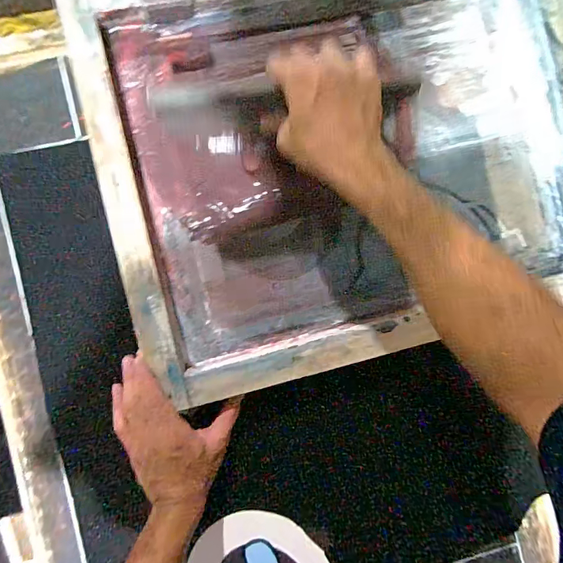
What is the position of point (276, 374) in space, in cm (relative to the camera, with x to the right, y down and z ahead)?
(-0.5, 9.9, 43.0)

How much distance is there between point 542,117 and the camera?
1.539 feet

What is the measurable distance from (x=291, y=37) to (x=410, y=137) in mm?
187

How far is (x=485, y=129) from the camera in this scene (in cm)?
47.8

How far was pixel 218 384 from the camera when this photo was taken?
425 mm

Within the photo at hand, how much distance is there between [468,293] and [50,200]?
0.455m

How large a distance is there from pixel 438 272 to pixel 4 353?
0.461 m

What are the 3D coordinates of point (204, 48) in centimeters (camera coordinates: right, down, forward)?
(-9.0, -27.6, 44.0)

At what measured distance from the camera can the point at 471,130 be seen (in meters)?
0.473

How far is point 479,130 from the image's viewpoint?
18.69 inches

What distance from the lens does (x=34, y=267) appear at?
44.8 cm

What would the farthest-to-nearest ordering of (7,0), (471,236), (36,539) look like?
(36,539), (7,0), (471,236)

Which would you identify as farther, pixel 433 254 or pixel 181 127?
pixel 181 127

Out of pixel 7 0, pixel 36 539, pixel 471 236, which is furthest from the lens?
pixel 36 539

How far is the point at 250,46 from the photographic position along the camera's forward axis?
17.65 inches

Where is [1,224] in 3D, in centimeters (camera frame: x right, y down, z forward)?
(-31.5, -6.5, 43.4)

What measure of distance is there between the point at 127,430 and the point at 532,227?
0.533 meters

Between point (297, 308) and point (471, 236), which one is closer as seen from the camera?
point (471, 236)

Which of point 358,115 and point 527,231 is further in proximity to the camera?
point 527,231

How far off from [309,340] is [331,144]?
22.2cm

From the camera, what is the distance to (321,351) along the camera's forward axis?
438 mm

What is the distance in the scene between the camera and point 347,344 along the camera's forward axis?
1.439ft

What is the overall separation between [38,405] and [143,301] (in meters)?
0.177
